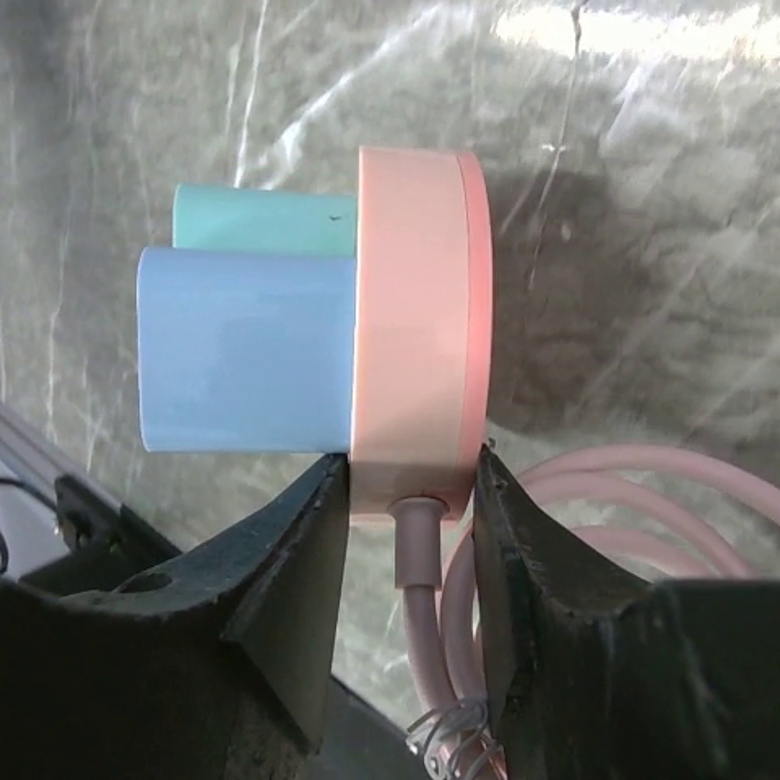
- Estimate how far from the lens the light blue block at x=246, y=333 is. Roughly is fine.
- 13 cm
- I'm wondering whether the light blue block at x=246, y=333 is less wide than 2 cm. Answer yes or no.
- no
